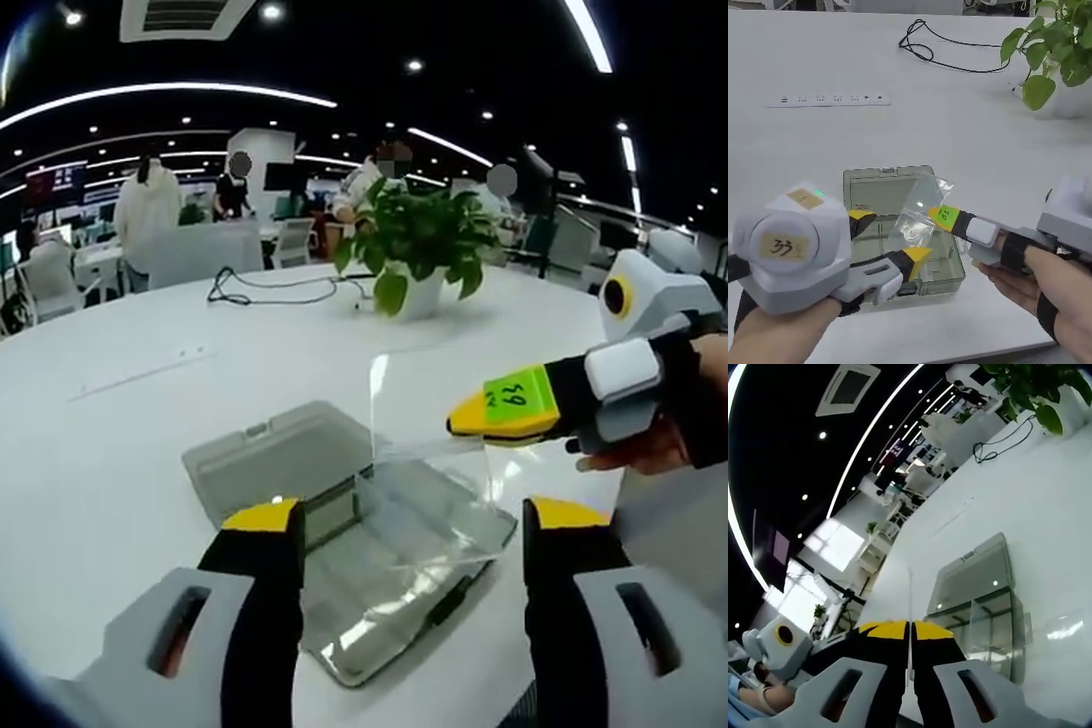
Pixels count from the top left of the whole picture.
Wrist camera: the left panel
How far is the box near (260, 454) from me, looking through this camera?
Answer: Somewhere near 27.5 cm.
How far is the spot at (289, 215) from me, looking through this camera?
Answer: Somewhere near 344.5 cm.
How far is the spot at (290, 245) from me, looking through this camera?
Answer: Somewhere near 272.8 cm.
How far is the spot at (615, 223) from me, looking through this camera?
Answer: Somewhere near 360.9 cm.
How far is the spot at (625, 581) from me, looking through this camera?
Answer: Somewhere near 4.2 cm.
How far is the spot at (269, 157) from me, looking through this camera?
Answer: Somewhere near 455.5 cm.
